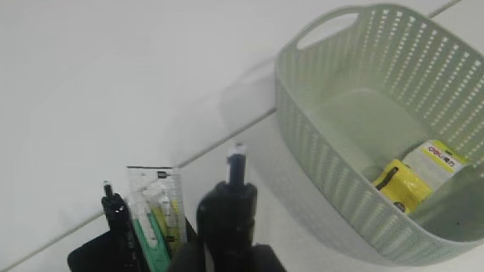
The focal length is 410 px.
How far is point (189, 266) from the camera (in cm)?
10.2
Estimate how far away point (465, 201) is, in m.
0.363
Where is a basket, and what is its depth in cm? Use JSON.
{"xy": [392, 83], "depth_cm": 41.7}
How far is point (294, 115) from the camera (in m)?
0.328
